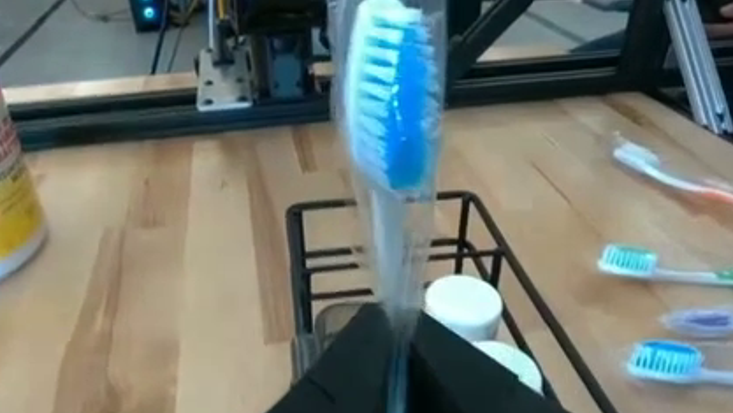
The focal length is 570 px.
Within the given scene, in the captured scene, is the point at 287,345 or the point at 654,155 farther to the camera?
the point at 654,155

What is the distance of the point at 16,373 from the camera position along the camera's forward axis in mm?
274

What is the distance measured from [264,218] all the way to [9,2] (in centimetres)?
450.8

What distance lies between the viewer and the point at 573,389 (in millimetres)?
268

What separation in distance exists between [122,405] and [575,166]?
36.8cm

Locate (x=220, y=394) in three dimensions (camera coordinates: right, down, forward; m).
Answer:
(-0.070, 0.090, 0.264)

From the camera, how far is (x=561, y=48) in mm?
673

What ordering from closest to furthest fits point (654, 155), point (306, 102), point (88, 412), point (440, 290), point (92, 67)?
point (440, 290) < point (88, 412) < point (654, 155) < point (306, 102) < point (92, 67)

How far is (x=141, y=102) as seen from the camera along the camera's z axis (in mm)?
536

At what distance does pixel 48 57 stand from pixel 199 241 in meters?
3.335

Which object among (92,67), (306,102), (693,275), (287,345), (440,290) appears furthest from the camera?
(92,67)

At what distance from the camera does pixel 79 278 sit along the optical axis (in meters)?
0.340

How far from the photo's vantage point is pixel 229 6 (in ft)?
1.607

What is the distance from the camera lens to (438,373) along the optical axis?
78 millimetres

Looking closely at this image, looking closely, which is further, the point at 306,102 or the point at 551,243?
the point at 306,102

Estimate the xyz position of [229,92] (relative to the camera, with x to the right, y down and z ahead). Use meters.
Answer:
(-0.129, -0.107, 0.534)

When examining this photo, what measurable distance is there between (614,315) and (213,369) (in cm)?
21.5

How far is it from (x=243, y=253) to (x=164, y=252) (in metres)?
0.053

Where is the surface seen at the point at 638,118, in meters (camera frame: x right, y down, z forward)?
(0.254, -0.082, 0.545)

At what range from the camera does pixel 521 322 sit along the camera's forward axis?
30.8cm

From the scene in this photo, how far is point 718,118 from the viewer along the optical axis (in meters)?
0.523

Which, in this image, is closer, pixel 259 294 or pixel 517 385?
pixel 517 385
